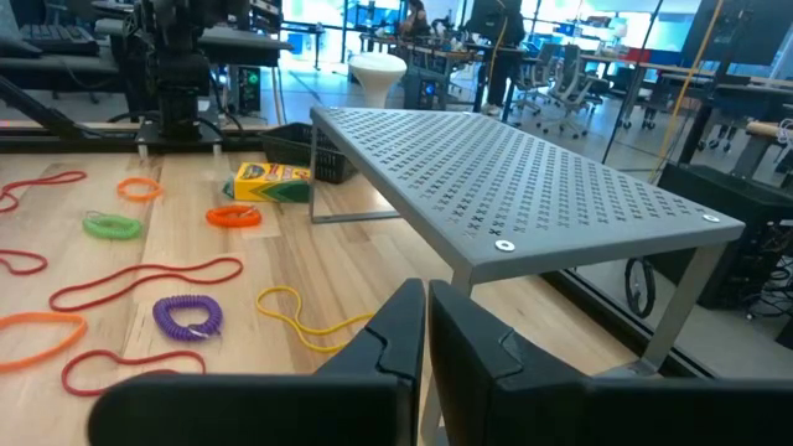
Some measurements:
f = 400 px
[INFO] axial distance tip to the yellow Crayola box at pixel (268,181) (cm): 41
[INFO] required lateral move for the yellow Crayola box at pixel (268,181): left
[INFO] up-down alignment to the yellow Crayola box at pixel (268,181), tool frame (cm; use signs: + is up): -7
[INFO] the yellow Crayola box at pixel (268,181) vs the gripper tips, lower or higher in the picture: higher
